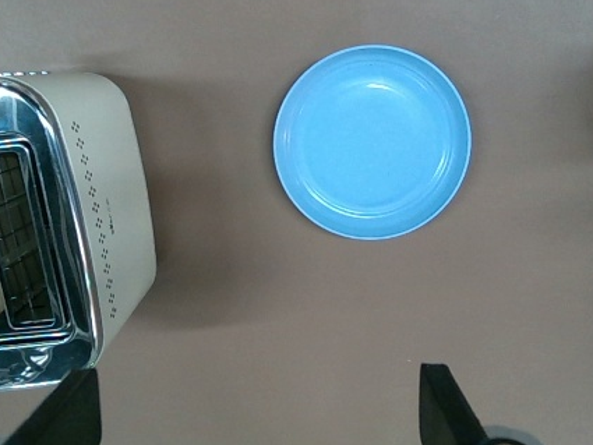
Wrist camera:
Prompt: Which way, left or right, should the blue plate at (371, 127) be dragged across the image to reach the toaster?
[a] left
[b] right
Response: a

Prompt: Down or up in the image: which way moves the gripper toward the blue plate at (371, 127)?
[a] up
[b] down
Response: a

